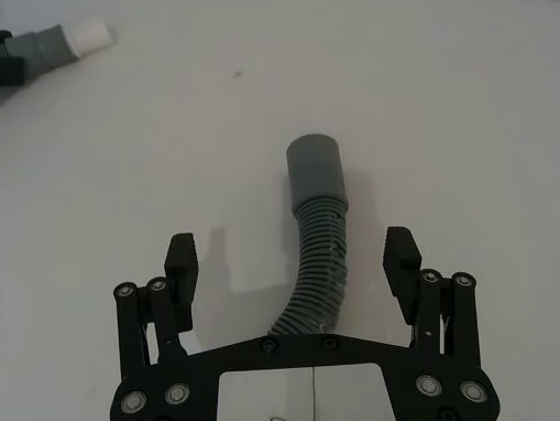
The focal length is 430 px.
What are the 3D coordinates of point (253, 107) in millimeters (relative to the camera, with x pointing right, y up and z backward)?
(-17, 65, -272)

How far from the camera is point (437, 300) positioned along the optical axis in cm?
14.5

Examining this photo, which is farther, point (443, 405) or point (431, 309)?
point (431, 309)

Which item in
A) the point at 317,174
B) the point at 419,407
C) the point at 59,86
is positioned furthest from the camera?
the point at 59,86

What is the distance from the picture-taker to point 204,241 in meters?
0.232

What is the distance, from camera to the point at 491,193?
233mm

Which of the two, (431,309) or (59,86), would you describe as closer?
(431,309)

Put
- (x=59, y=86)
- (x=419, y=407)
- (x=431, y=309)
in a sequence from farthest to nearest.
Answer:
(x=59, y=86) > (x=431, y=309) > (x=419, y=407)

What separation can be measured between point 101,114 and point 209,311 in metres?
0.156

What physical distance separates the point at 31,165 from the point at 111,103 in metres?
0.064

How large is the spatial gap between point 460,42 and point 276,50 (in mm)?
122

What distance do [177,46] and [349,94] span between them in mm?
129

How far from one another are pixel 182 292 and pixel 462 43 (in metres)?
0.243

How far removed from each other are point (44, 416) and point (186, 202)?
0.402 feet

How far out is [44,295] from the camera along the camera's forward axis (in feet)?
0.747

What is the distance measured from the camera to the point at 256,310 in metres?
0.212

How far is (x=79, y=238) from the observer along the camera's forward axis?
24.1 cm

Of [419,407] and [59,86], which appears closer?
[419,407]

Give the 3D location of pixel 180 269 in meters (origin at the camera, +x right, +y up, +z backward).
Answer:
(-0.036, -0.021, -0.157)

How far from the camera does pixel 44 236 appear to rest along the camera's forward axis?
24.3 cm

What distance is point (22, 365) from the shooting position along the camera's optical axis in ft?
0.695

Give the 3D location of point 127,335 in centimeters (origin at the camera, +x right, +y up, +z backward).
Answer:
(-4.8, -3.9, -13.6)

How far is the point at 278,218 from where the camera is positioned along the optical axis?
23.3 cm
